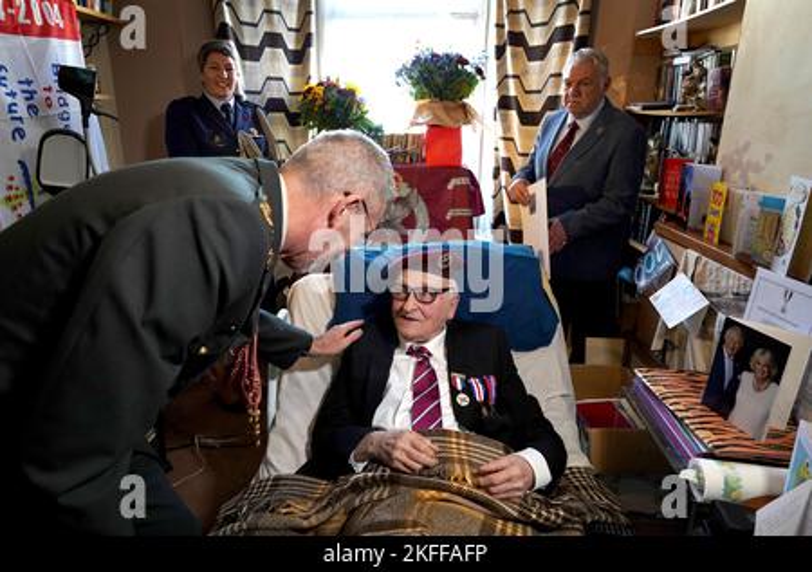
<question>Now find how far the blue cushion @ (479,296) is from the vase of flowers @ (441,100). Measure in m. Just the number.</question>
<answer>1.2</answer>
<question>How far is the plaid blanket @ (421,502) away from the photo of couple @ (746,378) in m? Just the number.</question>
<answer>0.7</answer>
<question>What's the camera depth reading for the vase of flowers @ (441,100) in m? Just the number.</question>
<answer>2.9</answer>
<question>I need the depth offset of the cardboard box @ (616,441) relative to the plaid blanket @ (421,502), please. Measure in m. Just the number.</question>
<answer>0.5</answer>
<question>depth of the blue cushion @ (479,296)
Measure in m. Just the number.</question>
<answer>1.9</answer>
